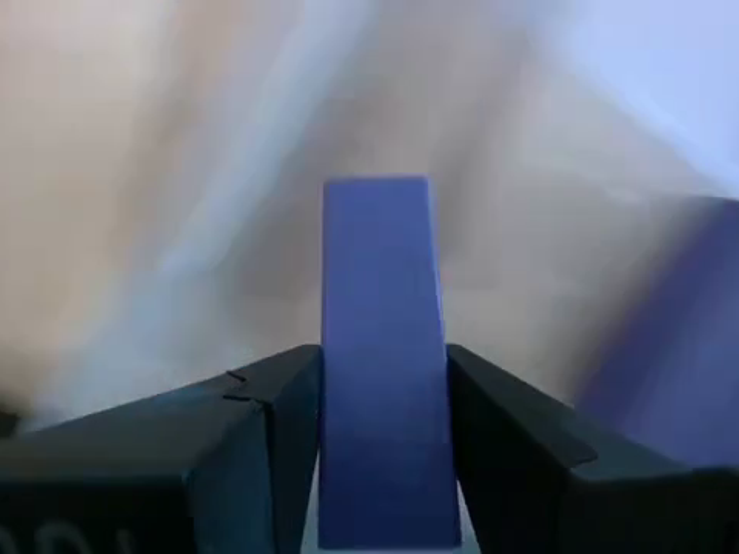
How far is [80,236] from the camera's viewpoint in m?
0.132

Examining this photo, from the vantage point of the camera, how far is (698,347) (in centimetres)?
17.4

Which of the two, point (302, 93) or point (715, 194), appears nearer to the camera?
point (302, 93)

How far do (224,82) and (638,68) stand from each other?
115 mm

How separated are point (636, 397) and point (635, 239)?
5.6 centimetres

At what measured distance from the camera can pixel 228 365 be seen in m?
0.149

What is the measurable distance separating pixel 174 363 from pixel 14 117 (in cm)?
7.9

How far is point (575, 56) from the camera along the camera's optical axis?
5.59 inches

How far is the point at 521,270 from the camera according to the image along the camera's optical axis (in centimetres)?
15.6

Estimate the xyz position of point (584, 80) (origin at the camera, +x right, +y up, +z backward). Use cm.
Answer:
(6.0, 5.5, -14.4)

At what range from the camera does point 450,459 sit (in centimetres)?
8.7

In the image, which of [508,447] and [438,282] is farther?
[438,282]

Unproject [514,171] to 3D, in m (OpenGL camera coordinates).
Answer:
(0.042, 0.030, -0.148)

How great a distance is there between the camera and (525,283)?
6.21 inches

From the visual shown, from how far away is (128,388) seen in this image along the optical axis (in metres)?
0.145

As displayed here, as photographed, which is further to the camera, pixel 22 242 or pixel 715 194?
pixel 715 194
